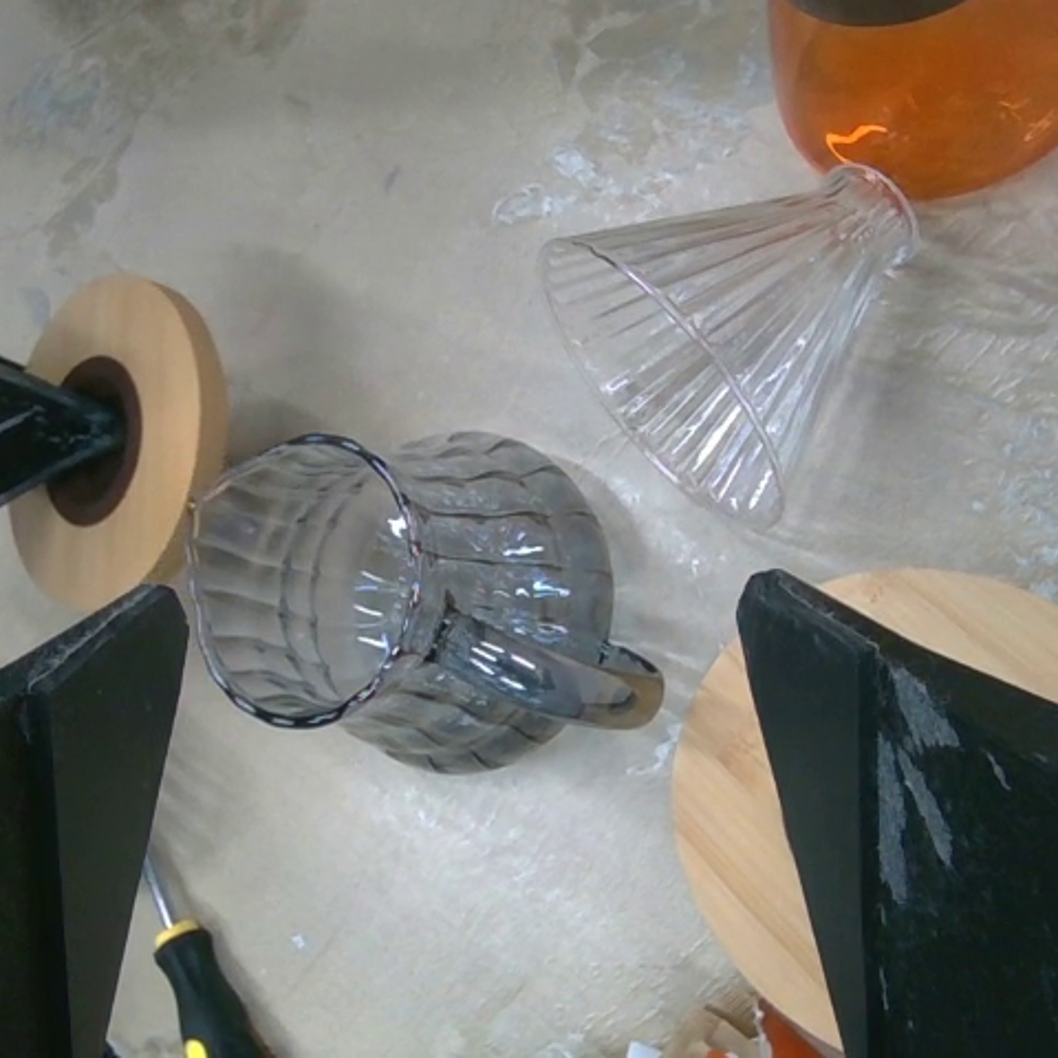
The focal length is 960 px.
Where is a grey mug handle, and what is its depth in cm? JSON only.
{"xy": [611, 693], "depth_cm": 22.9}
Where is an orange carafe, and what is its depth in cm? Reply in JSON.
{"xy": [935, 89], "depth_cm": 23.0}
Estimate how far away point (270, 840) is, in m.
0.361
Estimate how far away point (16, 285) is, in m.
0.504
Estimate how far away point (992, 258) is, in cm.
26.1
